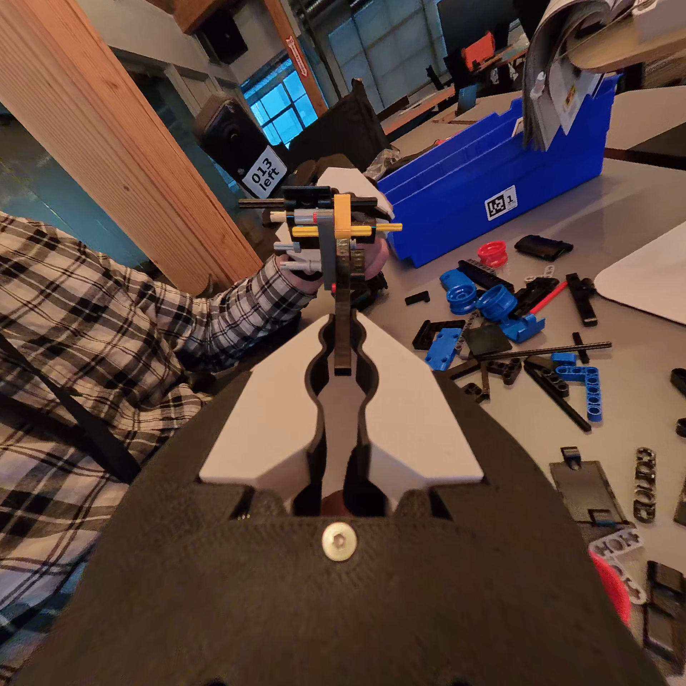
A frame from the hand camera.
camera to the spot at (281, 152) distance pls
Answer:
2351 mm.
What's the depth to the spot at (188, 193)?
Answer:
676 mm.
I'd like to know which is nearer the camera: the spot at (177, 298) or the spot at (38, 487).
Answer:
The spot at (38, 487).
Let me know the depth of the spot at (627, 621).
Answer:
109 mm.
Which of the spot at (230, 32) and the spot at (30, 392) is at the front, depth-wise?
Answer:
The spot at (30, 392).
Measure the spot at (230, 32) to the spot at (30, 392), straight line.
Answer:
6610 mm.
